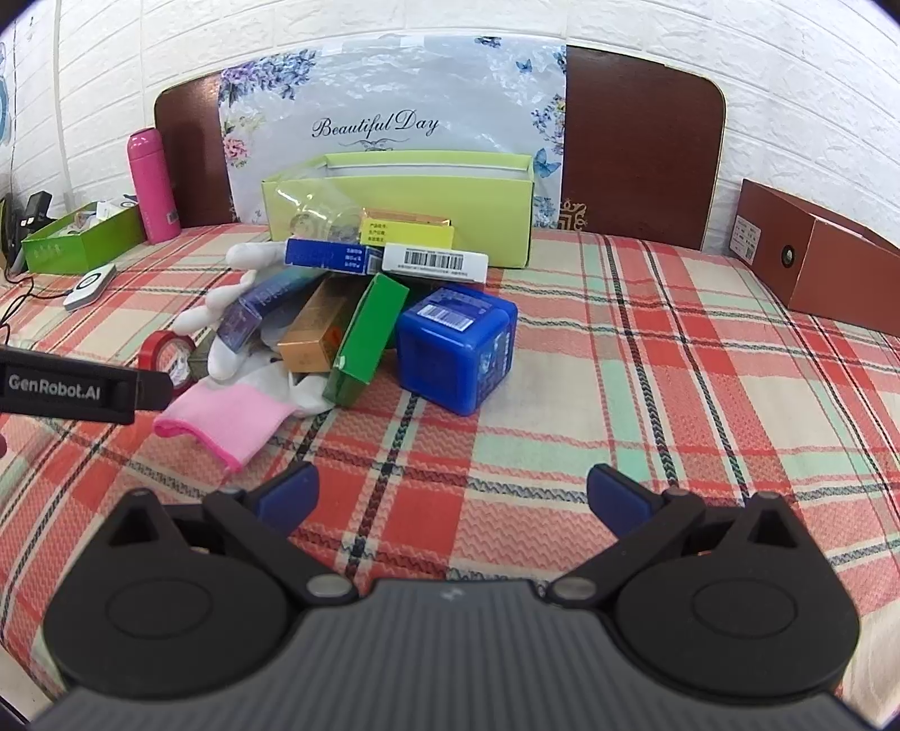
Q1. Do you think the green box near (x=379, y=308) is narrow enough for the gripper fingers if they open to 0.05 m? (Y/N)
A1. Y

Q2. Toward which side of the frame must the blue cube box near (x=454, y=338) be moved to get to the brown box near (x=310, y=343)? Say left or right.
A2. Left

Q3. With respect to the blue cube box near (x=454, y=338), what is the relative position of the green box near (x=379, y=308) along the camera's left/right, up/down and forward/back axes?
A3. 0.038 m left, then 0.016 m up, then 0.004 m back

